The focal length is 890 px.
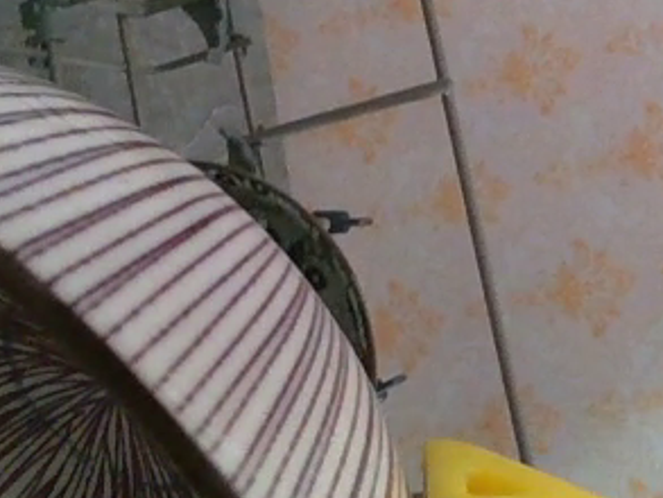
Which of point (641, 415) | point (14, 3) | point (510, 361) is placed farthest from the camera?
point (510, 361)

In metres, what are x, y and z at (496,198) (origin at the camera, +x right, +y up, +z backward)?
(0.105, 0.033, -0.559)

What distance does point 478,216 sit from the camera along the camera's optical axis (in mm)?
563

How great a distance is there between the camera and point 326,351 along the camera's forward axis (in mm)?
71

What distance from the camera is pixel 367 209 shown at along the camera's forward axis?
0.597 m

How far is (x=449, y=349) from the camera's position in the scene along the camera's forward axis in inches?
22.40

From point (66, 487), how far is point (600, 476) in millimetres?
455

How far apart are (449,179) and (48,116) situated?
0.520m

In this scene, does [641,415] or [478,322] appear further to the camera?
[478,322]

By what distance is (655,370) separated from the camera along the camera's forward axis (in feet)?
1.688

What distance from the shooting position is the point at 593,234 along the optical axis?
0.532 metres

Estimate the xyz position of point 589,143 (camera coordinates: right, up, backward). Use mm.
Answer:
(160, 65, -535)

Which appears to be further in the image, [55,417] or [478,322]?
[478,322]

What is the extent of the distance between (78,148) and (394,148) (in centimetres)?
53.5

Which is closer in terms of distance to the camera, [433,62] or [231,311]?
[231,311]

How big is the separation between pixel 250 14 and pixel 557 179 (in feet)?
0.724

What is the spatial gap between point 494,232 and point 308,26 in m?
0.201

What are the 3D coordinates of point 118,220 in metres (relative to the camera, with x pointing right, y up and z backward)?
(-0.014, 0.002, -0.058)

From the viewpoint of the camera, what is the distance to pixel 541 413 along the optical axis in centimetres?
54.2

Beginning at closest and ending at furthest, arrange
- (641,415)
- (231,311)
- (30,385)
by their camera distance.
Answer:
1. (231,311)
2. (30,385)
3. (641,415)

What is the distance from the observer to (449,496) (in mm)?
80

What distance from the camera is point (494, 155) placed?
0.560 metres
